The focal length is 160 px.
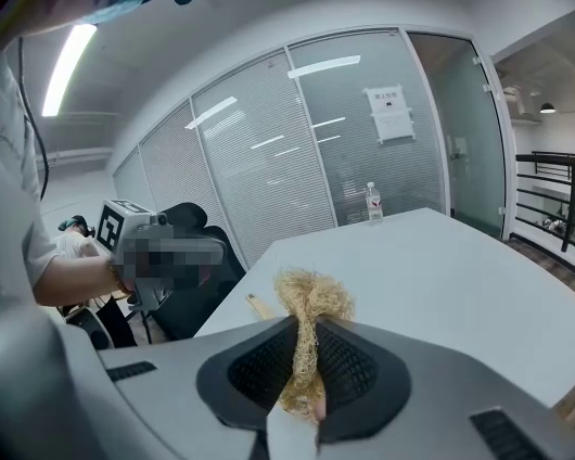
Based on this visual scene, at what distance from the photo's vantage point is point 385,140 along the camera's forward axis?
1.041 meters

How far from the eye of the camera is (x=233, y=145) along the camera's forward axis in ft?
4.503

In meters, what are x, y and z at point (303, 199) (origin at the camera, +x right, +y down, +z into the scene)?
(0.128, -0.259, 1.356)

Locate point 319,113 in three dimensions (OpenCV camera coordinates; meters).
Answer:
(0.225, -0.909, 1.118)

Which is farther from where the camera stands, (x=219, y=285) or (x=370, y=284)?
(x=219, y=285)

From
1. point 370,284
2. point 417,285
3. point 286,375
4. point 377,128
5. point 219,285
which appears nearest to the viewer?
point 286,375

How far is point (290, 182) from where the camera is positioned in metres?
1.345

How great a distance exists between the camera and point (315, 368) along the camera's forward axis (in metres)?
0.085

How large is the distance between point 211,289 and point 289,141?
1175 mm

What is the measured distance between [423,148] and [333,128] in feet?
2.403

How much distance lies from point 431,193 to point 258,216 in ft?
4.987

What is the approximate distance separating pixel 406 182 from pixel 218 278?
4.671 feet

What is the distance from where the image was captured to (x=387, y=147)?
1051mm

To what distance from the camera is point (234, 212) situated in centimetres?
157.2

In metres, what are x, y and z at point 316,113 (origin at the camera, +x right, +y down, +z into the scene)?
(0.200, -0.911, 1.124)

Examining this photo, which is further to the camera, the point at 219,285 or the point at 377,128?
the point at 377,128

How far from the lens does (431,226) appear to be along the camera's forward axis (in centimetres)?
52.5

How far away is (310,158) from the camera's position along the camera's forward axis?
1.242 m

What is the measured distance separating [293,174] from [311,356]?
134.1cm

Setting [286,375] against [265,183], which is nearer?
[286,375]

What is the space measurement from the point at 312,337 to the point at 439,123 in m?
1.663

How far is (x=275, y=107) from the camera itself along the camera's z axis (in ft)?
3.894

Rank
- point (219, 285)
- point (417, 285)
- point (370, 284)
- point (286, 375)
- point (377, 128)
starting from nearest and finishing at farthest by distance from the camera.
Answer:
point (286, 375) < point (417, 285) < point (370, 284) < point (219, 285) < point (377, 128)
